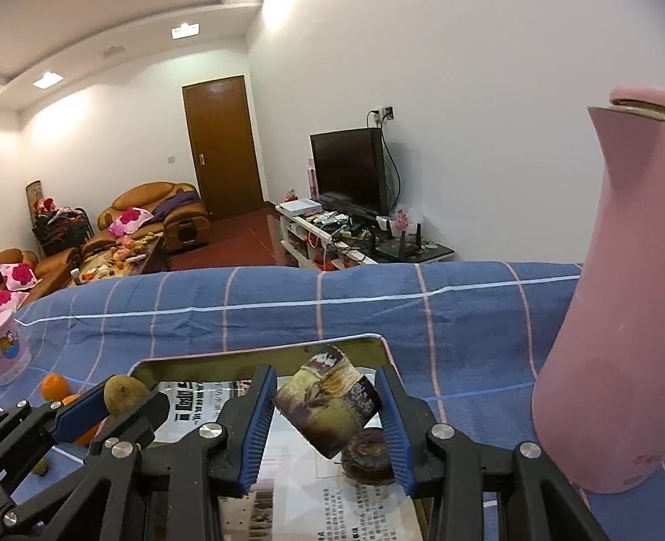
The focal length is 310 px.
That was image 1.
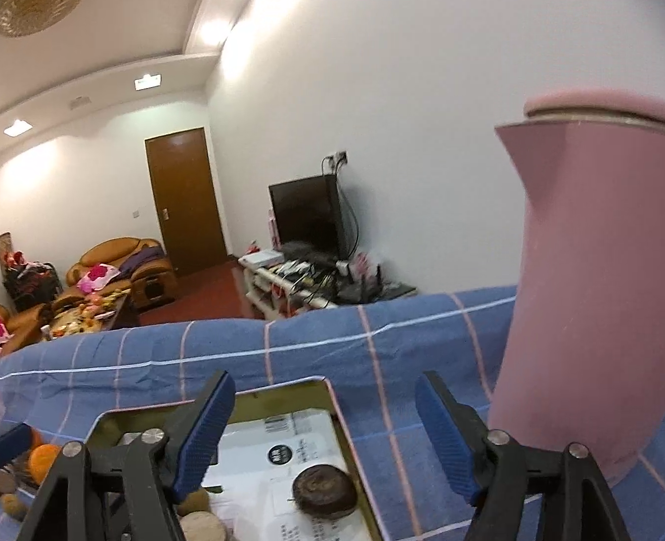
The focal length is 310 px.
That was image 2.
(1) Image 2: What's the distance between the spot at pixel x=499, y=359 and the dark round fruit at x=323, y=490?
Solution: About 0.18 m
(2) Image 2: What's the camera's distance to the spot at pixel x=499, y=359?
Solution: About 0.23 m
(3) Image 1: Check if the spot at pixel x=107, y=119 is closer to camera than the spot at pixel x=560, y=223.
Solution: No
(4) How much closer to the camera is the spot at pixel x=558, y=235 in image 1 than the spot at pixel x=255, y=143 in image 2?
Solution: 1.76 m
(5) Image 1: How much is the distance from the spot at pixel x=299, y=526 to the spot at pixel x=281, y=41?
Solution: About 3.35 m
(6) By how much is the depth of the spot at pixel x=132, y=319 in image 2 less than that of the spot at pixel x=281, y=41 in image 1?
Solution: 0.37 m
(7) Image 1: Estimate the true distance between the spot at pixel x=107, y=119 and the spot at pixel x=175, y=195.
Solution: About 1.73 m
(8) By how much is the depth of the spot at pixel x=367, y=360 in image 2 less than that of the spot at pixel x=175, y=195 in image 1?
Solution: 2.98 m
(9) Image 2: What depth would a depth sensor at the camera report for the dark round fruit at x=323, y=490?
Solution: About 0.14 m
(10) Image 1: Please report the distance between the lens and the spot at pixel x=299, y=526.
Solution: About 0.12 m
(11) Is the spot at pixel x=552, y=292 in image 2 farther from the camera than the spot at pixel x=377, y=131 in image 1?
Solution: No
